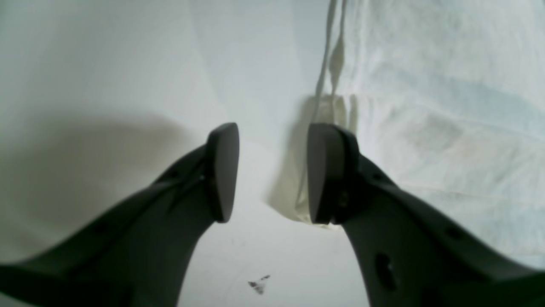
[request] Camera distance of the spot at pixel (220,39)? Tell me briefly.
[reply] 18.5 centimeters, roughly.
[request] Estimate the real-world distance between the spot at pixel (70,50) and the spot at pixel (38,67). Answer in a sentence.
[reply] The distance is about 3.0 centimeters.
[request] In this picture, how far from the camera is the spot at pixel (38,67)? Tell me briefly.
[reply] Close to 18.6 centimeters.
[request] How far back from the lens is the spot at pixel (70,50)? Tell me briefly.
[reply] Somewhere near 18.6 centimeters.
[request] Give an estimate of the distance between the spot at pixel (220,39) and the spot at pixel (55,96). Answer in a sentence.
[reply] My estimate is 14.4 centimeters.
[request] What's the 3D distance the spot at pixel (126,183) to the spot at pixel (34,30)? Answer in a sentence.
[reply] That's roughly 14.7 centimeters.
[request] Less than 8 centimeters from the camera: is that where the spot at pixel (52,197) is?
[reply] No
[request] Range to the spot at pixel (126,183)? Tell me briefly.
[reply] Roughly 19.1 centimeters from the viewpoint.
